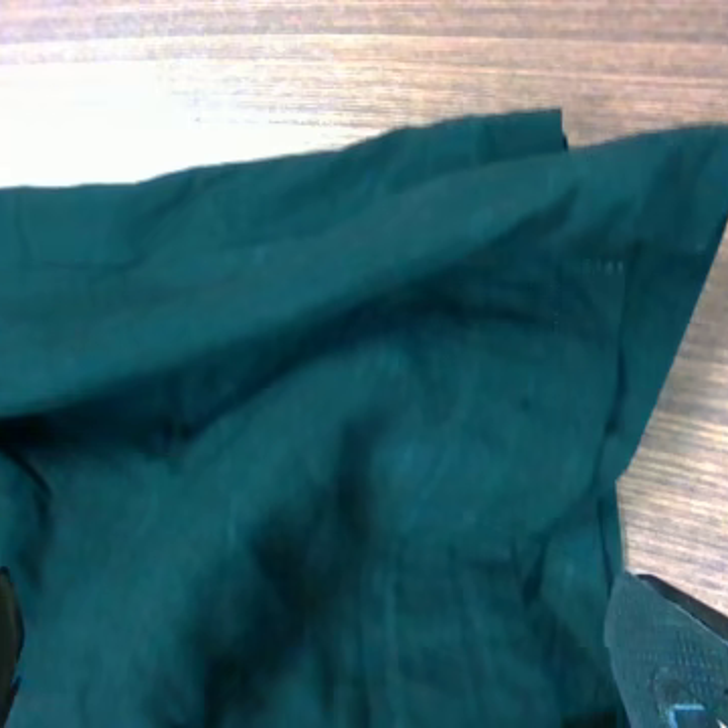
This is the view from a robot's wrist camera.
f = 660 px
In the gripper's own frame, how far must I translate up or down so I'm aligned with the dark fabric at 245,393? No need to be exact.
down by 0.04 meters

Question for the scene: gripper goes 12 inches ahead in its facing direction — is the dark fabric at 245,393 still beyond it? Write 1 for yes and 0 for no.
0

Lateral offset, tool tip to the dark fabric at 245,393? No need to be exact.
left by 0.03 meters

